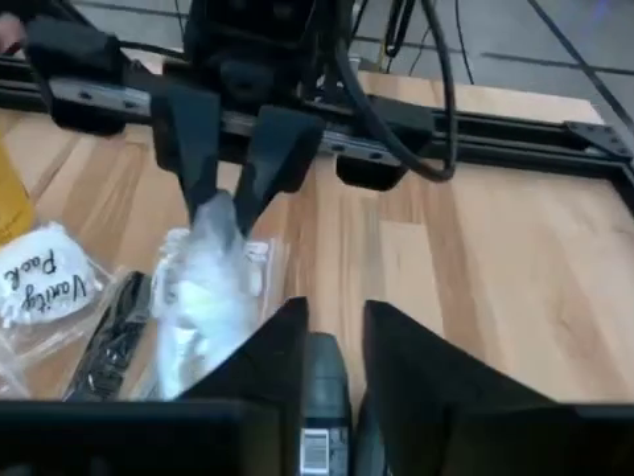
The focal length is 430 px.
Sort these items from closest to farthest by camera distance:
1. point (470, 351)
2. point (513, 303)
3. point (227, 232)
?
point (227, 232), point (470, 351), point (513, 303)

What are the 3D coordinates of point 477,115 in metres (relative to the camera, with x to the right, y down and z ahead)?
(0.189, -0.145, 0.517)

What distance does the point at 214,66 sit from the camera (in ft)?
0.627

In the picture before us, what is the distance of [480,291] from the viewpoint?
0.367 m

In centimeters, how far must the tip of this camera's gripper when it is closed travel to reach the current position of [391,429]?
3.3

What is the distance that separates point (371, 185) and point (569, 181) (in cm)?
34.8

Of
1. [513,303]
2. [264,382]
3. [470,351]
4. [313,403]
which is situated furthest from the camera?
[513,303]

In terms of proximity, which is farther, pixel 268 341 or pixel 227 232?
pixel 227 232

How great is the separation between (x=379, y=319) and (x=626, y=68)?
11.708 ft

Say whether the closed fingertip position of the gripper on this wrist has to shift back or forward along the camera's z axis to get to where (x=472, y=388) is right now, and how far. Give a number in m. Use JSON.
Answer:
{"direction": "back", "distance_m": 0.046}

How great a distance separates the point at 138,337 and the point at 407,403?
26.1 centimetres

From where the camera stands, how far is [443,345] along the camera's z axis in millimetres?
79

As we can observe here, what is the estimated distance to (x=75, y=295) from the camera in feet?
0.959

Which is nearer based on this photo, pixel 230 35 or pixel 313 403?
pixel 230 35

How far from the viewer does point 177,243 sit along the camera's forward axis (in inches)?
13.37

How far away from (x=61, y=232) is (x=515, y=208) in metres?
0.417

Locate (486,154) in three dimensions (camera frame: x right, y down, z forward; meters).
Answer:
(0.186, -0.092, 0.482)

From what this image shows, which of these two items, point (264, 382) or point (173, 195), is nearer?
point (264, 382)

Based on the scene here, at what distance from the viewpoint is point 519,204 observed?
450 millimetres

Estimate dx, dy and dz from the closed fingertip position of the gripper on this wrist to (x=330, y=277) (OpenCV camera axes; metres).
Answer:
(0.006, 0.013, 0.247)

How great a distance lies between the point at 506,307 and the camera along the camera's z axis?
0.360m

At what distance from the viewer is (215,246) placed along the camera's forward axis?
16.1cm

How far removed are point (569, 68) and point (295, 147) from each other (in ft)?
10.545

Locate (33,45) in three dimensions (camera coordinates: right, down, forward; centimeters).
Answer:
(-11.4, -7.7, 16.5)

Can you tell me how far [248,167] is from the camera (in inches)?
7.29

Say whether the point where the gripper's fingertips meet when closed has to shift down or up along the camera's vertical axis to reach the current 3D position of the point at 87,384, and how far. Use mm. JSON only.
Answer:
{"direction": "down", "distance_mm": 75}

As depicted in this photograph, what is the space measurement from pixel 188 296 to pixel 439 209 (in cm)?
33.3
